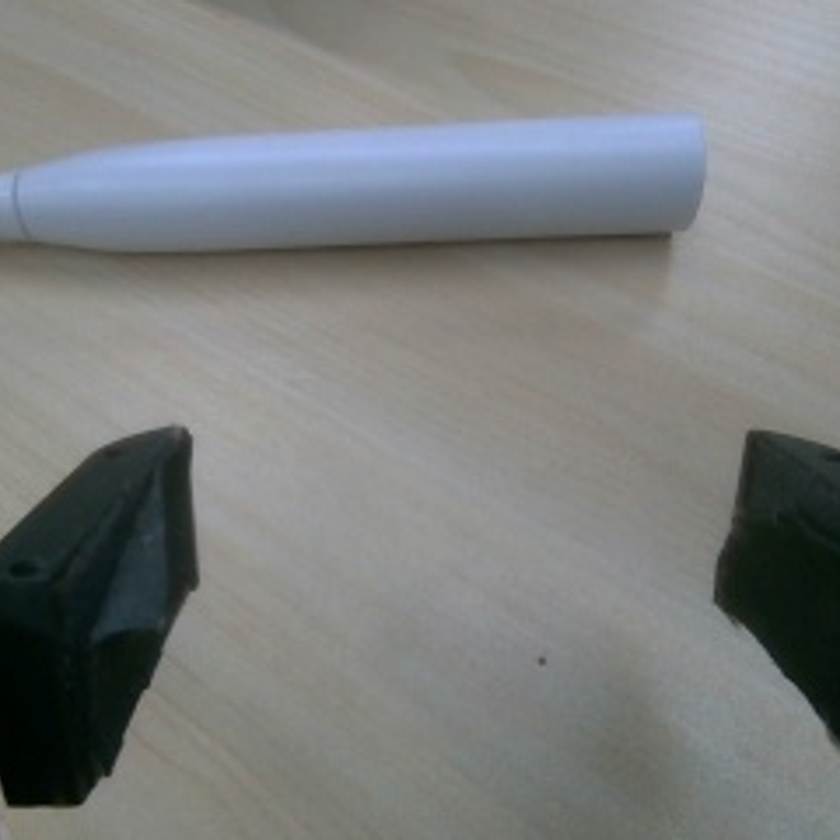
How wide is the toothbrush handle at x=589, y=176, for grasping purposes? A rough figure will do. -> 24 mm
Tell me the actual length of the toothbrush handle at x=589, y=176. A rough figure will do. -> About 149 mm.
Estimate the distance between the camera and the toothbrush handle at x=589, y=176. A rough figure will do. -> Close to 163 mm.
